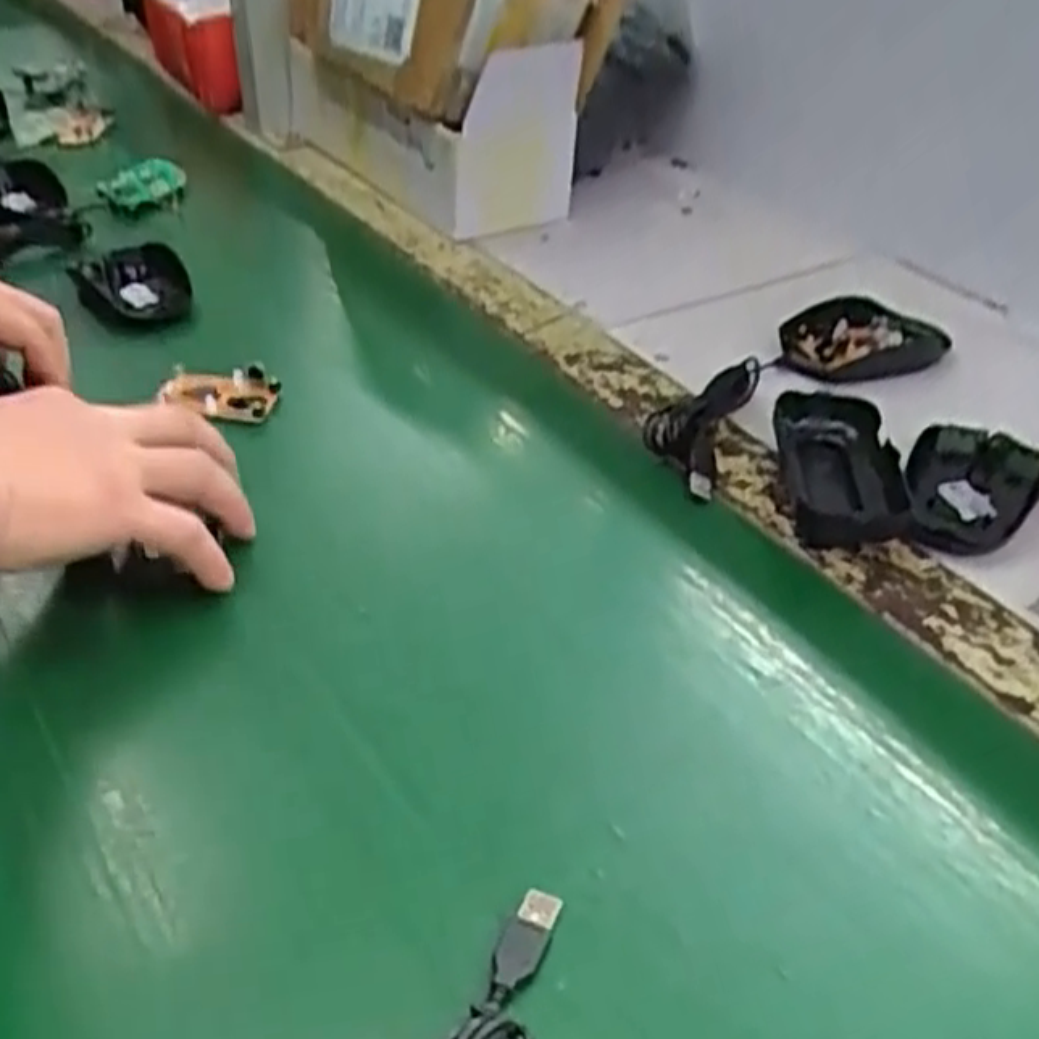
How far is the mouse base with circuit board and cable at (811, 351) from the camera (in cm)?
61.4
